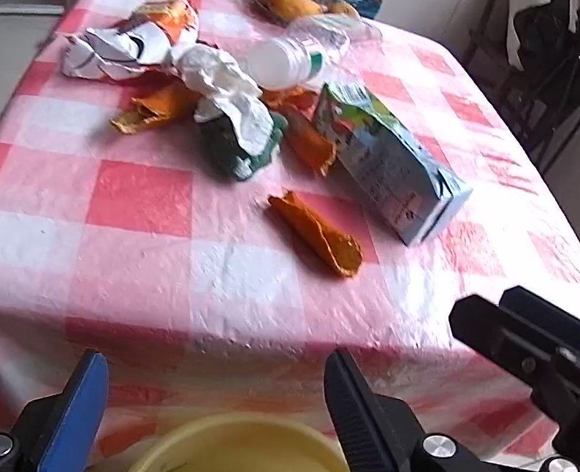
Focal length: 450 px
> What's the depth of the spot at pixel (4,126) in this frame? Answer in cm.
23.4
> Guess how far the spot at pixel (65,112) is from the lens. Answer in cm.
26.1
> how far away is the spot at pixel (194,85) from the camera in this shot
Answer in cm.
27.3
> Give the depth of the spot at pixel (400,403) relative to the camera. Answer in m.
0.096
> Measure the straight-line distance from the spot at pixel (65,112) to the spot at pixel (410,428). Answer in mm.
273
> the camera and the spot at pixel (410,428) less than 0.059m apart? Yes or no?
No
